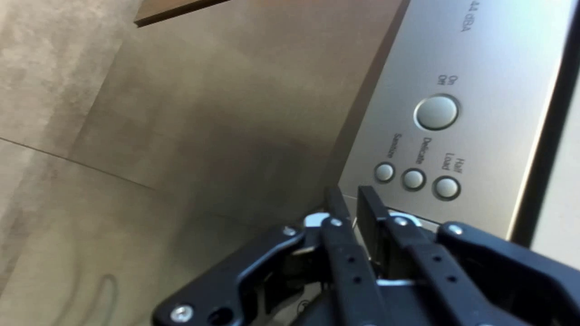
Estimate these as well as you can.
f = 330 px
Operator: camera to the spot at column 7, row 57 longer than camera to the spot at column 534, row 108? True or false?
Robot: True.
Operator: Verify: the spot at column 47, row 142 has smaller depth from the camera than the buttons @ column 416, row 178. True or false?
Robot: False.
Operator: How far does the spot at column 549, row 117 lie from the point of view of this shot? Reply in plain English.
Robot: From the viewpoint of this photo, the spot at column 549, row 117 is 159mm away.
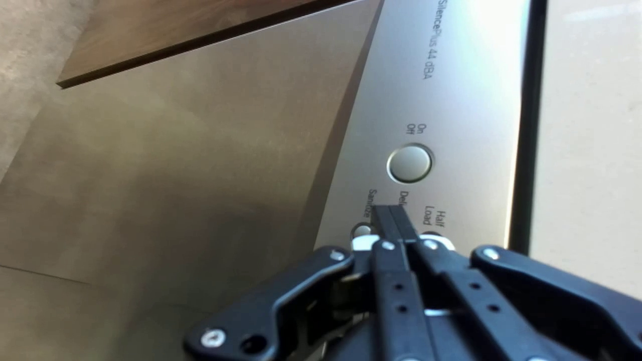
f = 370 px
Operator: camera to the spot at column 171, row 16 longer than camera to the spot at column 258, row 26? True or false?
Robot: True.
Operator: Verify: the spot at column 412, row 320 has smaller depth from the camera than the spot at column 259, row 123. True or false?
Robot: True.
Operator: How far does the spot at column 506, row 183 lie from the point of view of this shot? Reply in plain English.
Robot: From the viewpoint of this photo, the spot at column 506, row 183 is 167mm away.
